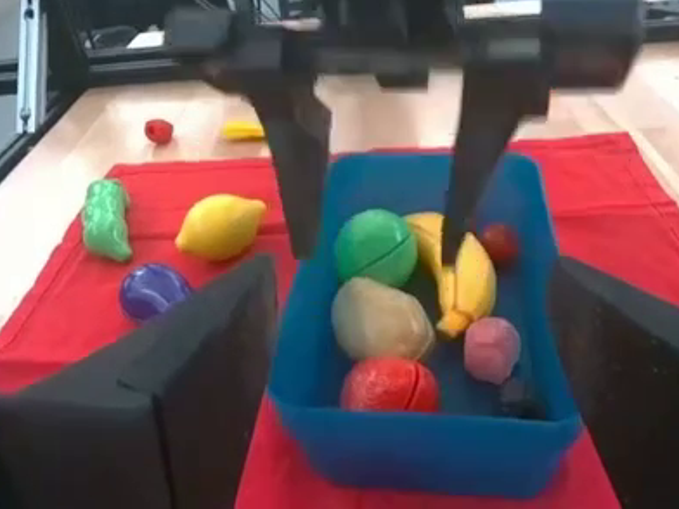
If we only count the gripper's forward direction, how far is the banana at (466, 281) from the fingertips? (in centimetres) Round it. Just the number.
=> 17
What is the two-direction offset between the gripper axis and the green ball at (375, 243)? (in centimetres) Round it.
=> left: 1; down: 8
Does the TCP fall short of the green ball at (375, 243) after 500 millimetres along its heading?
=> No.
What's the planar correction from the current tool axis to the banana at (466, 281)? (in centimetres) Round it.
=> right: 4; down: 10
